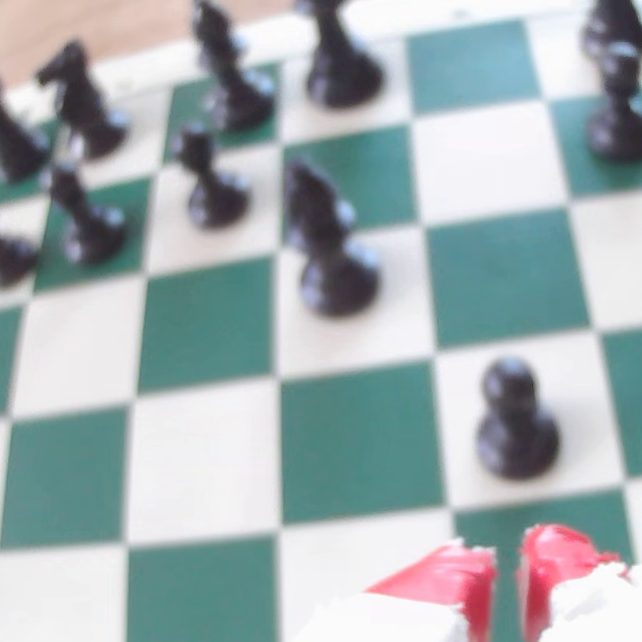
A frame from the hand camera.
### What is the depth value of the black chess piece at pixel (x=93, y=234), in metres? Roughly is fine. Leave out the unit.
0.25

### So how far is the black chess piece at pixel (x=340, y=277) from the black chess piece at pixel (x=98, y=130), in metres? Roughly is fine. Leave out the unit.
0.10

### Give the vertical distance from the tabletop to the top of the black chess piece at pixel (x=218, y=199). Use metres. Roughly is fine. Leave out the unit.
0.03

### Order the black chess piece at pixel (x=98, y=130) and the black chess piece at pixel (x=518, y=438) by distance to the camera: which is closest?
black chess piece at pixel (x=518, y=438)

